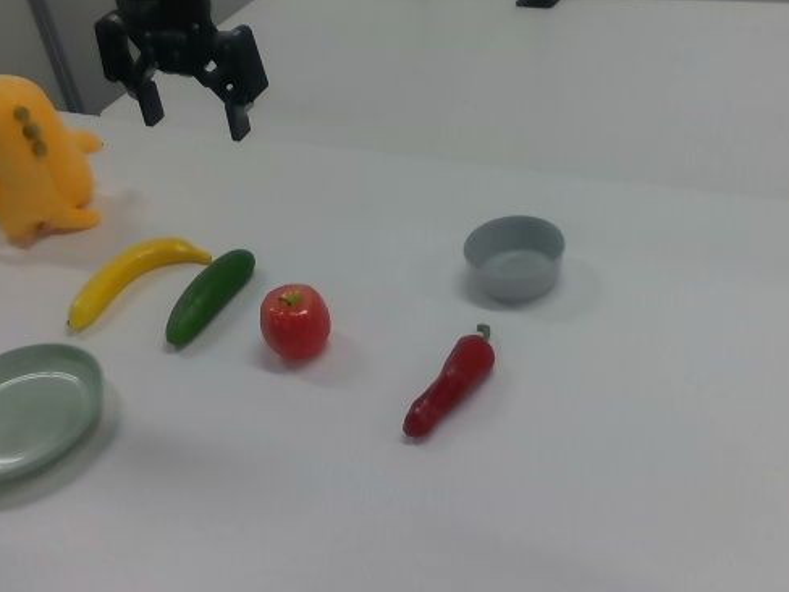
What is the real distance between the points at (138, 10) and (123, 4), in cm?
1.4
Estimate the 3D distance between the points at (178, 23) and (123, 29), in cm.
8.2
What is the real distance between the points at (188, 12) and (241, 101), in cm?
8.9
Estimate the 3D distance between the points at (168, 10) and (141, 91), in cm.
12.1
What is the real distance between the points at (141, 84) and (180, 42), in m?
0.074
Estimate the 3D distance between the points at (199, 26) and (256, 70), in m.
0.059
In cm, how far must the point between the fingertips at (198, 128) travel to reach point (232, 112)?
5.9
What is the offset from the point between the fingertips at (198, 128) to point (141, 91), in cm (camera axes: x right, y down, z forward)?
-4.9, -3.2, -1.0
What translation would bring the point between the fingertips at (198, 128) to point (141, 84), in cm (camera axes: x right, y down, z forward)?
-4.6, -3.7, -1.9
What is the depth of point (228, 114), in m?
0.846
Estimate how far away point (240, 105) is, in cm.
84.0
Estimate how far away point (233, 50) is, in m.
0.799
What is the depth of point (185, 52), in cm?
81.6
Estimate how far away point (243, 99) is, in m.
0.827
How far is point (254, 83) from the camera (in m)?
0.830
